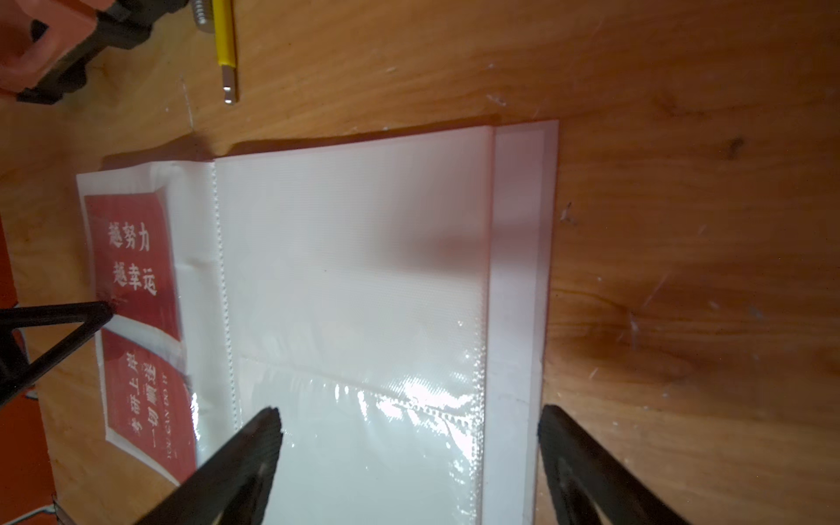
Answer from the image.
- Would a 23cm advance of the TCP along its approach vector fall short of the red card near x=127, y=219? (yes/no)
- no
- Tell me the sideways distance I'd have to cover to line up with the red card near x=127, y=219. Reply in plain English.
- The left/right displacement of the red card near x=127, y=219 relative to the tool tip is 0.237m to the left.
